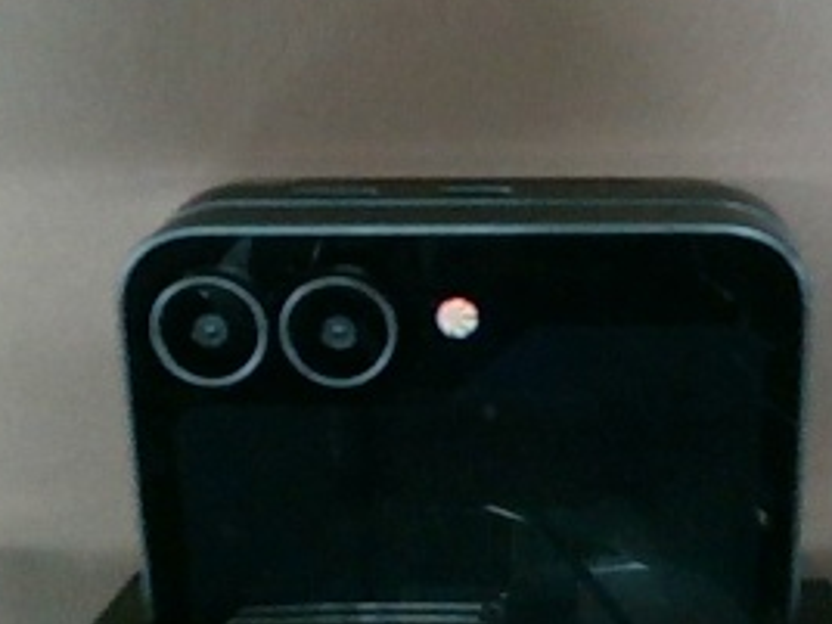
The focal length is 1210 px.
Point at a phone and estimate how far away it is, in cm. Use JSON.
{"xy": [470, 429], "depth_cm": 12.4}
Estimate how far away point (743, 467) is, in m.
0.126
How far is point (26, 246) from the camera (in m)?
0.139
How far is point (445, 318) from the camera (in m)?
0.122
